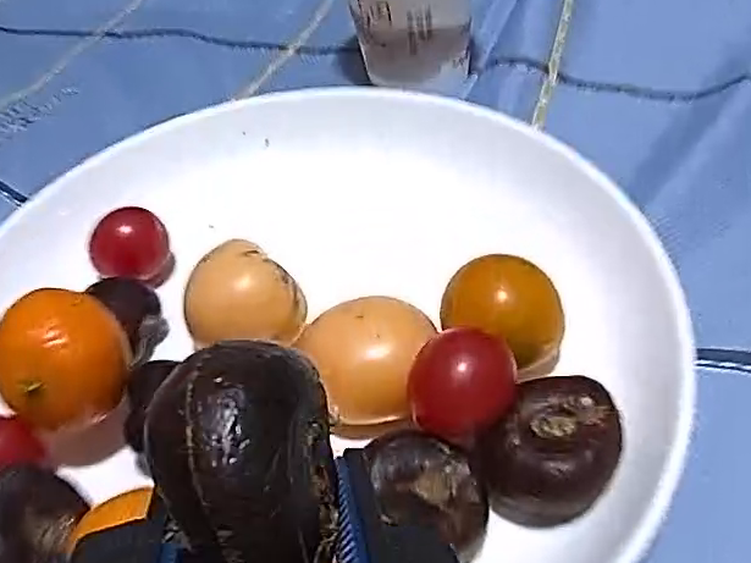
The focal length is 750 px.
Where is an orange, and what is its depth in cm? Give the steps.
Location: (61, 355)
Endpoints: (26, 293), (91, 422)
Apparent span = sqrt((91 - 26)^2 + (422 - 293)^2) = 144 px
Physical span ≈ 4.4 cm
Depth = focal length * physical span / apparent span = 750 * 4.4 / 144 = 22.9 cm
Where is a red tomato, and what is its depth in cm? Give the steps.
Location: (460, 373)
Endpoints: (436, 435), (487, 333)
Apparent span = sqrt((487 - 436)^2 + (435 - 333)^2) = 114 px
Physical span ≈ 3.0 cm
Depth = focal length * physical span / apparent span = 750 * 3.0 / 114 = 19.7 cm
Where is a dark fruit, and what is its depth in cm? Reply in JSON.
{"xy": [550, 454], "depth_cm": 18.4}
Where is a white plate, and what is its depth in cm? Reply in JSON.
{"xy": [373, 191], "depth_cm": 30.1}
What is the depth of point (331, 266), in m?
0.283
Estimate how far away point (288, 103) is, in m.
0.318
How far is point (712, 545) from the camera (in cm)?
18.0
